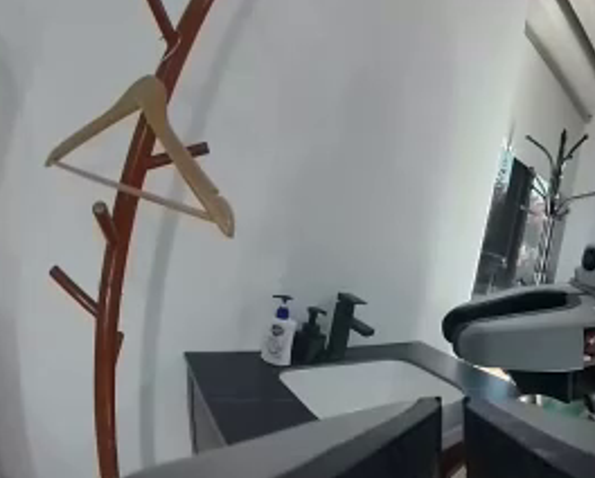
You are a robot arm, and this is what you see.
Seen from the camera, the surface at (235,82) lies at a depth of 80.7 cm.
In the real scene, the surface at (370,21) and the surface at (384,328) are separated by 97.5 cm, point to point.
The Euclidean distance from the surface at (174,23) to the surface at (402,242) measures 86.7 cm.
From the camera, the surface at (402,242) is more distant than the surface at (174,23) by 36.2 cm.
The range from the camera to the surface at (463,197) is 119.2 cm.
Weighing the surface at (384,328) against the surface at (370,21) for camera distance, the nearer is the surface at (370,21).
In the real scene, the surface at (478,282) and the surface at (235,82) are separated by 163.7 cm, point to point.
